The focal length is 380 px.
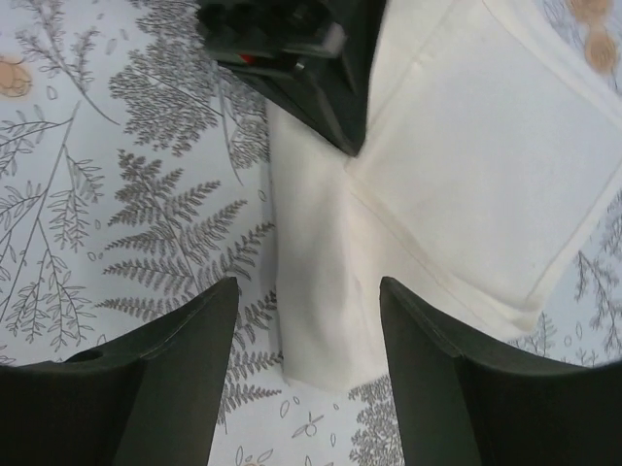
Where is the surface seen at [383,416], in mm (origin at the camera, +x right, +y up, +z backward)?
(44, -108, -230)

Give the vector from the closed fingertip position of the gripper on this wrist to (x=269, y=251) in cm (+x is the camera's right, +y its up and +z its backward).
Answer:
(-2.2, 1.1, -6.7)

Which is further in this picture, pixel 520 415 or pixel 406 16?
pixel 406 16

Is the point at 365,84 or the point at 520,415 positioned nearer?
the point at 520,415

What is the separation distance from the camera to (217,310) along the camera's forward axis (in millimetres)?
118

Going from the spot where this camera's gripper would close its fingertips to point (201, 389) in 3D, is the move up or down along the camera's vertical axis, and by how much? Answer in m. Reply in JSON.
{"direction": "down", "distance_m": 0.022}

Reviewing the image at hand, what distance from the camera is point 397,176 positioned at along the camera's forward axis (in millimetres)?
231

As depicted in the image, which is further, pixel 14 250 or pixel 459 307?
pixel 459 307

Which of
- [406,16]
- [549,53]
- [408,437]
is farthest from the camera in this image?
[549,53]

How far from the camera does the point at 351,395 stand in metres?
0.226

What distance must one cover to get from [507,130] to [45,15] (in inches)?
10.77

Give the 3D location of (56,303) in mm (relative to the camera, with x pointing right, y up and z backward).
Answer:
(-131, -34, -195)

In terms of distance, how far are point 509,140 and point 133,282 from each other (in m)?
0.244

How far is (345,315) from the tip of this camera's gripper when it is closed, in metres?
0.067

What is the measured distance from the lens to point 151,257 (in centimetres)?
20.4

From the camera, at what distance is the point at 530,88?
25.0 cm

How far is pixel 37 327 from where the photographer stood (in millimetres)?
193

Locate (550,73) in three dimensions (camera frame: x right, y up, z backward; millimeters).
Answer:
(161, 111, -255)

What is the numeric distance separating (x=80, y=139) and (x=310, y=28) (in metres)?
0.142

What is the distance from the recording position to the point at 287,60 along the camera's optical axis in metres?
0.143

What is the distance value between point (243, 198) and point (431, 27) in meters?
0.159

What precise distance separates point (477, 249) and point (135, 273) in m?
0.204

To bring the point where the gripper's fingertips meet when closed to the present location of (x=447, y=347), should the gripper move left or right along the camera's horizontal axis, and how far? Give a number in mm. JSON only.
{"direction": "right", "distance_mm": 30}

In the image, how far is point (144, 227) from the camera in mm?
204

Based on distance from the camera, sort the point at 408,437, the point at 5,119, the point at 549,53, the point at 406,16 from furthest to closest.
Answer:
1. the point at 549,53
2. the point at 406,16
3. the point at 5,119
4. the point at 408,437

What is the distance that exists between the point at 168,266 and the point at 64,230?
55 millimetres

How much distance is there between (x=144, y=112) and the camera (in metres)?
0.204
